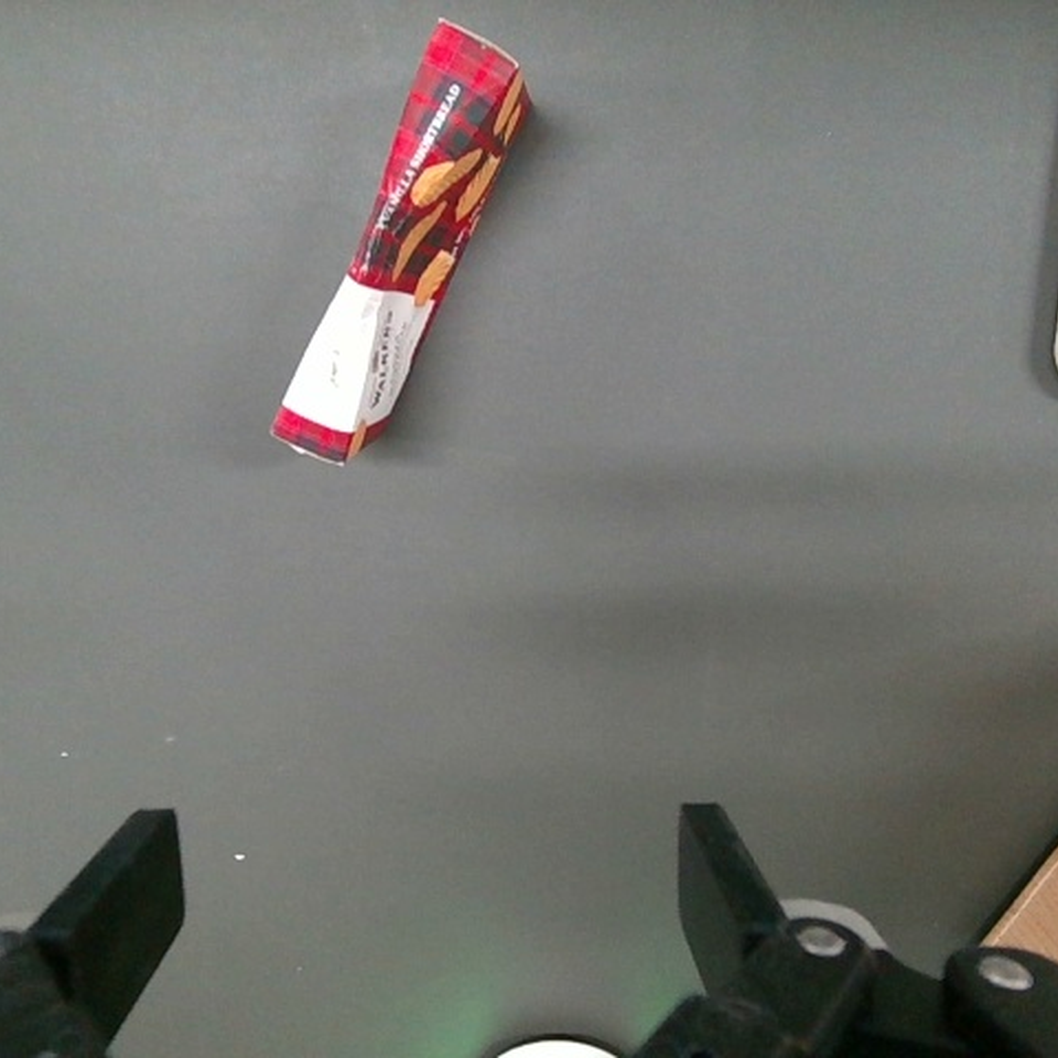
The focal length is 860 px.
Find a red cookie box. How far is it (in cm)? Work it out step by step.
Pixel: (397, 241)
Opposite edges: (322, 457), (491, 45)
Size in the image = √((491 − 322)² + (457 − 45)²) = 445 px
True size ≈ 20.5 cm
Depth = focal length × true size ÷ size in the image = 860 × 20.5 ÷ 445 = 39.6 cm
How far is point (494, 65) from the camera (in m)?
0.38
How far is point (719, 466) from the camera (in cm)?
52.8
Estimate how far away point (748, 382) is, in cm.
51.2
